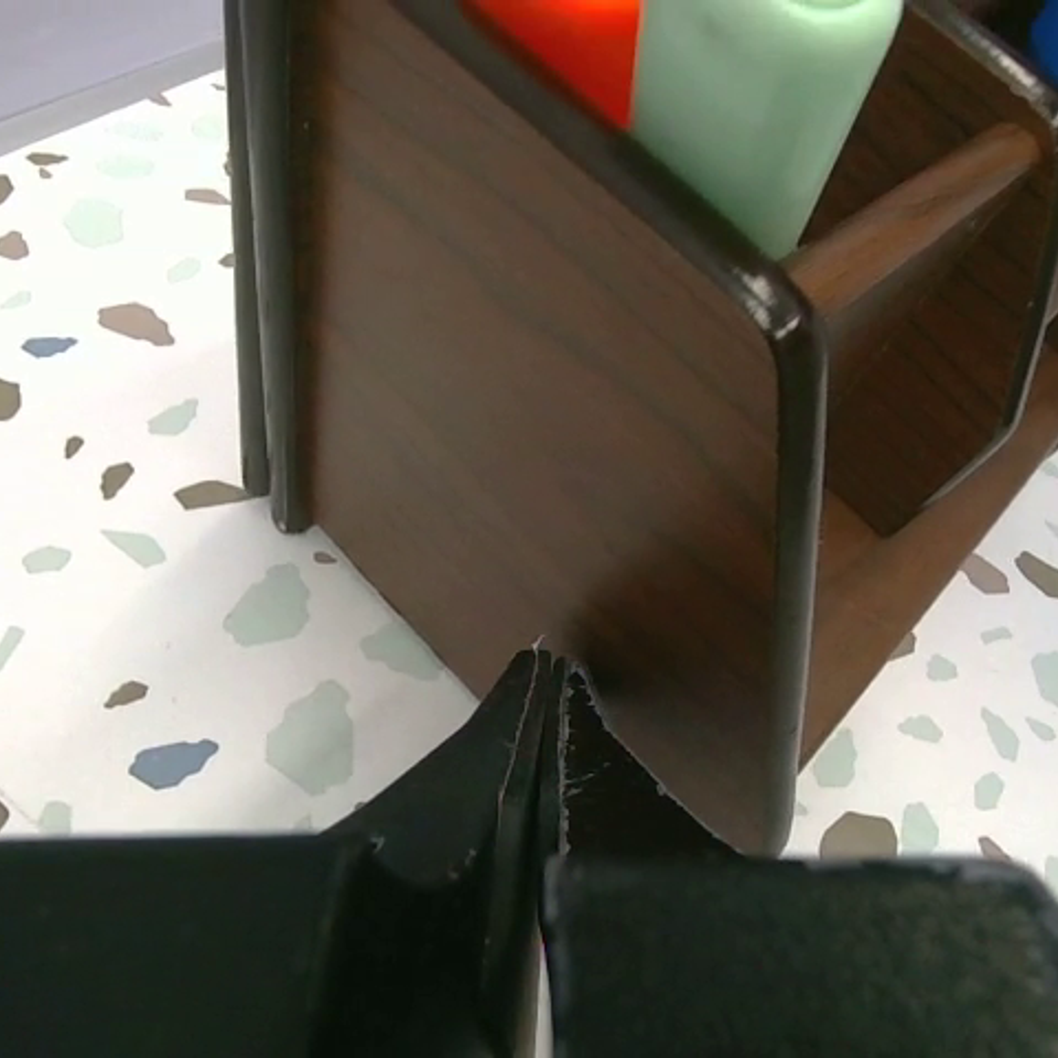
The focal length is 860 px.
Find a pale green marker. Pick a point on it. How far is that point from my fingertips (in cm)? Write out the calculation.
Where the fingertips would meet: at (552, 678), depth ≈ 14.8 cm
Pale green marker: at (750, 87), depth ≈ 8.3 cm
Ahead = object depth - fingertip depth = 8.3 - 14.8 = -6.5 cm
Right of the fingertips ≈ 2.3 cm
Down from the fingertips ≈ -6.8 cm
Distance = √(ahead² + right² + down²) = √((-6.5)² + 2.3² + (-6.8)²) = 9.7 cm
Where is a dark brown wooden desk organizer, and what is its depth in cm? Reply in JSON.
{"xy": [530, 380], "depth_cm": 11.5}
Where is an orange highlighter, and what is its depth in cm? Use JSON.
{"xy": [578, 38], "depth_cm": 8.9}
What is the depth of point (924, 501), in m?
0.189
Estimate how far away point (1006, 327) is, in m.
0.152
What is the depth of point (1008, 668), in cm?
23.6
